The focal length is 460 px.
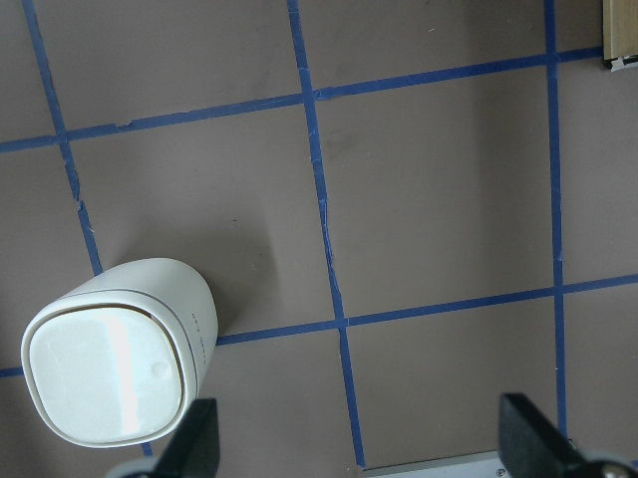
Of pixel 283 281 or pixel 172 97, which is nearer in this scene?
pixel 172 97

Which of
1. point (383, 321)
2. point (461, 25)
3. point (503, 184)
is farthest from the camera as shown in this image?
point (383, 321)

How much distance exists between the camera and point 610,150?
46.2 cm

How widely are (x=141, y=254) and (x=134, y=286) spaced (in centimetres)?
11.4

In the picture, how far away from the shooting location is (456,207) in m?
0.473

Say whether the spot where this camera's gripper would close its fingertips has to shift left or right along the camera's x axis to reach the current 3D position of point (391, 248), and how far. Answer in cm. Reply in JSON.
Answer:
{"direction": "right", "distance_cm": 5.9}

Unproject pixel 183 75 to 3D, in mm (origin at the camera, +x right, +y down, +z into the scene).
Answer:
(-134, -153, 437)

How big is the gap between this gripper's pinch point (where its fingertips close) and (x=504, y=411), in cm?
4.9

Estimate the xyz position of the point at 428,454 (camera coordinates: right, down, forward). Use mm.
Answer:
(122, 259, 543)

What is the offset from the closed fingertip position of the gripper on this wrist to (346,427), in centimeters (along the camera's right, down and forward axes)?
(1.4, 16.2, 37.2)

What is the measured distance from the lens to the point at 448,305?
49.9cm

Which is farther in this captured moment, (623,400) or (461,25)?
(623,400)

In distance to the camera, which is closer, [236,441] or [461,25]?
[461,25]

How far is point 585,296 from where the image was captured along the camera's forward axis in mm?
499

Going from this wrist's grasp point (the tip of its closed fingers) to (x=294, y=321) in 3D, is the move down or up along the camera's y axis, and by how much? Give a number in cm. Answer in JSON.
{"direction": "down", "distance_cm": 3.2}

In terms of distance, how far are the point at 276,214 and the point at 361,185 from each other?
0.091 meters

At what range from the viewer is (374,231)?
1.568ft

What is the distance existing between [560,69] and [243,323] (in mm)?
409

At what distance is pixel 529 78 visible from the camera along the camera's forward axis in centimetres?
44.4

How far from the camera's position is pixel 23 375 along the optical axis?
1.671 ft

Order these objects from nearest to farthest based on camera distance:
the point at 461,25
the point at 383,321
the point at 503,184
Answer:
the point at 461,25 → the point at 503,184 → the point at 383,321

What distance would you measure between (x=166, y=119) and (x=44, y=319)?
0.691ft

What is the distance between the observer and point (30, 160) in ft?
1.479

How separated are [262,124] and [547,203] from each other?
11.85 inches

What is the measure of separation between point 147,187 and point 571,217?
1.431 feet

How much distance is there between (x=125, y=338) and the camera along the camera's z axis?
352mm

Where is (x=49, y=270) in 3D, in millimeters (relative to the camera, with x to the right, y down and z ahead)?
(-288, 36, 479)
